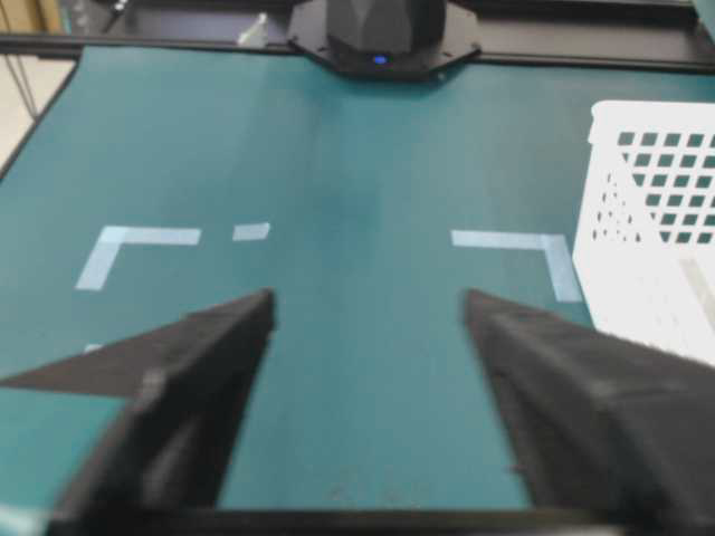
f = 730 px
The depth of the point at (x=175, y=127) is 67 centimetres.
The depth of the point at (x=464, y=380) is 45 centimetres.
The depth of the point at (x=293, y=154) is 64 centimetres.
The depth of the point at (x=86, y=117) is 68 centimetres.
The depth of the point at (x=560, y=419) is 10 centimetres.
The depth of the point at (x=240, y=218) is 57 centimetres.
